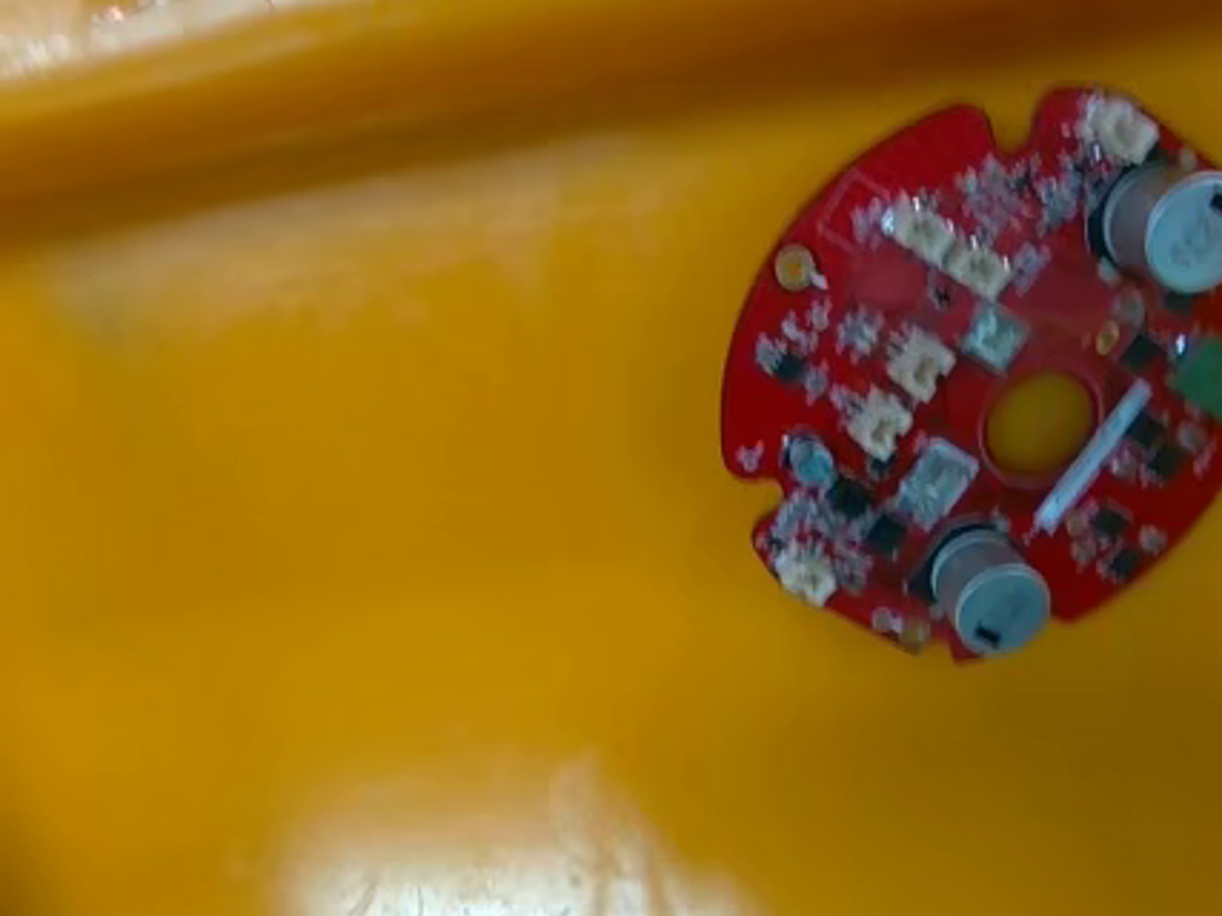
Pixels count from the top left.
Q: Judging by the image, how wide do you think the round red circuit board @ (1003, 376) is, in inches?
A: 3.5 inches.
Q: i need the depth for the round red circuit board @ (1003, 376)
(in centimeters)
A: 18.0 centimeters.
